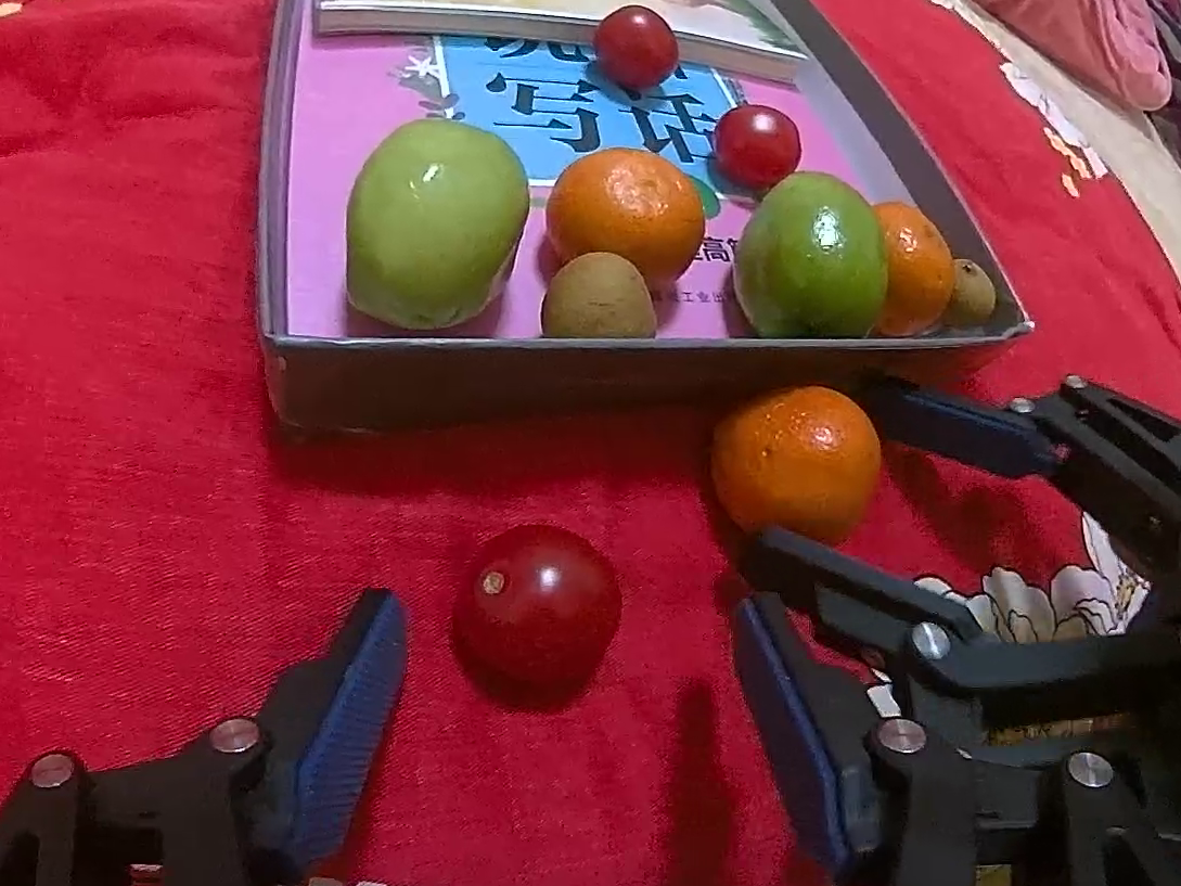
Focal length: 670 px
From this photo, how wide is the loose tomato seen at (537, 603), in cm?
The loose tomato seen at (537, 603): about 3.0cm.
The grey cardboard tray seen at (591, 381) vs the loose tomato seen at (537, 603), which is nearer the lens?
Closer: the loose tomato
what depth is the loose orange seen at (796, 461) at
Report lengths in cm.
Depth: 14.2cm.
